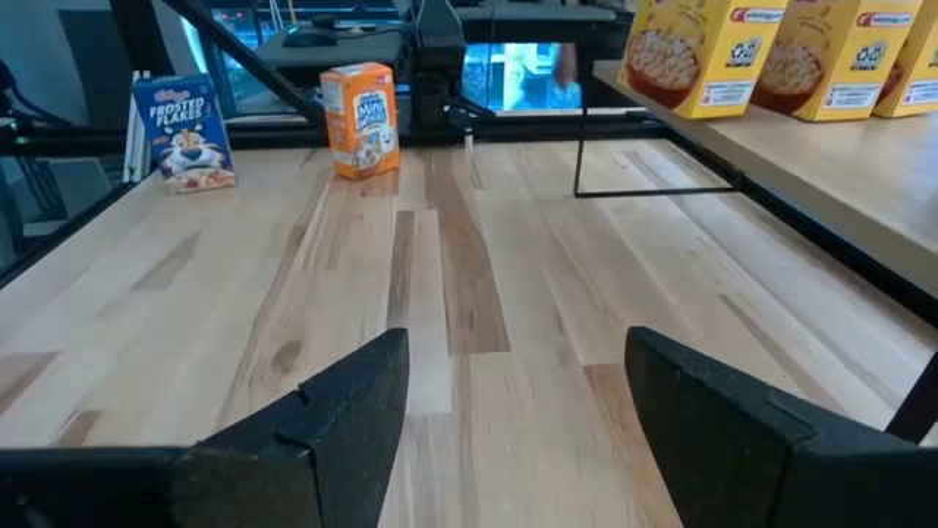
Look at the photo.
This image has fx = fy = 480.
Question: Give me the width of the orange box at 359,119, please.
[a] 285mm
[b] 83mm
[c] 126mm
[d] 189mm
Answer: [b] 83mm

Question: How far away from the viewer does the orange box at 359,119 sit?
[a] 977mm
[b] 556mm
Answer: [b] 556mm

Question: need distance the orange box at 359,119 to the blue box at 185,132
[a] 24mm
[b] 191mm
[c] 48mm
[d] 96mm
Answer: [b] 191mm

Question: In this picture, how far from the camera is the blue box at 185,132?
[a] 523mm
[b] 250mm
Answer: [a] 523mm

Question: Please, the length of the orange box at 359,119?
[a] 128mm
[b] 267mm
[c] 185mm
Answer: [a] 128mm

